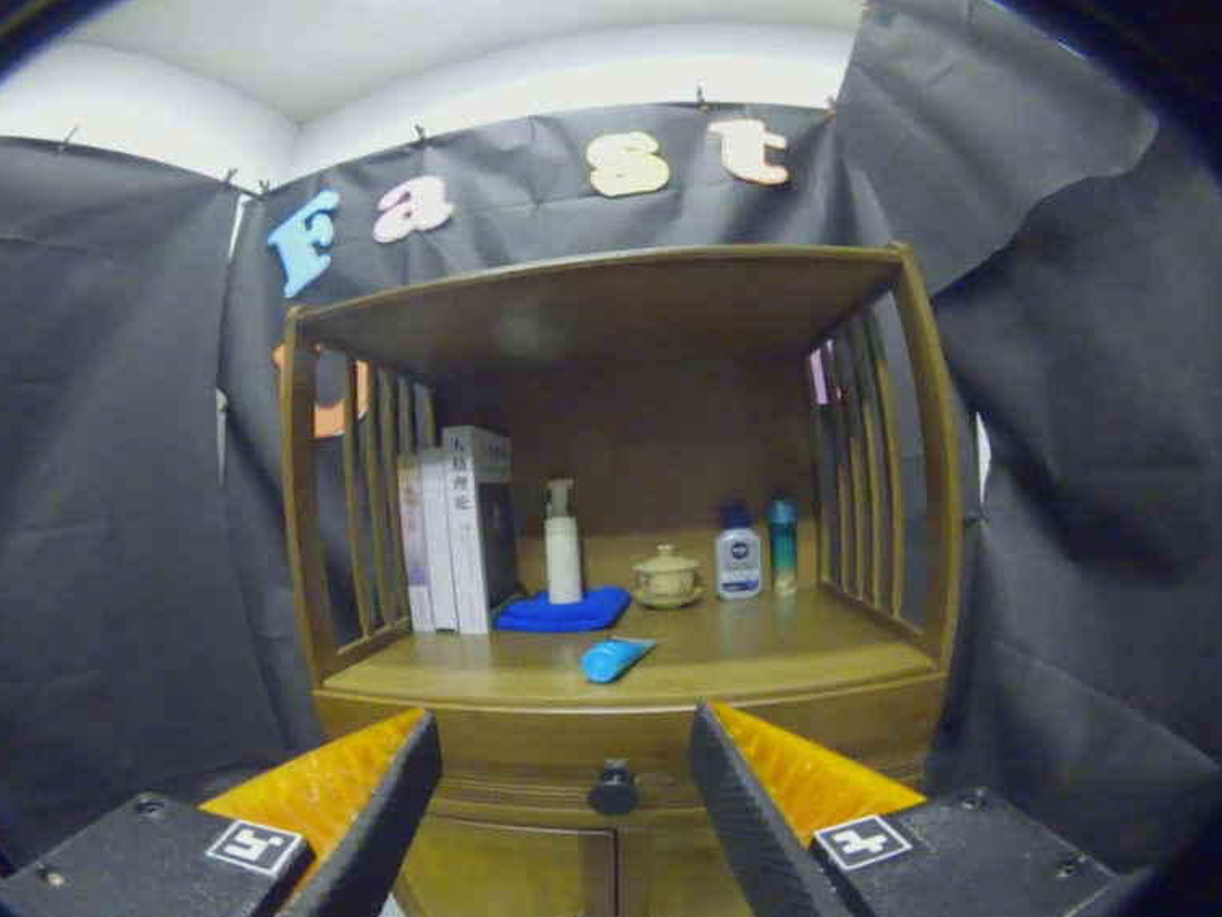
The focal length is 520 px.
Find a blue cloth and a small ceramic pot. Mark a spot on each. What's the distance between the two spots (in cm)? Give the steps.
Blue cloth: at (533, 612), depth ≈ 58.1 cm
Small ceramic pot: at (662, 572), depth ≈ 61.2 cm
Offset across the image ≈ 16.0 cm
Depth offset = 61.2 − 58.1 = 3.1 cm
Distance = √(offset across the image² + depth offset²) = √(16.0² + 3.1²) = 16.3 cm
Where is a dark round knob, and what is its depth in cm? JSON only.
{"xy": [612, 798], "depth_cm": 30.5}
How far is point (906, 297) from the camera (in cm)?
32.4
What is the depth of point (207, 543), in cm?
100.6
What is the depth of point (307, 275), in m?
1.094
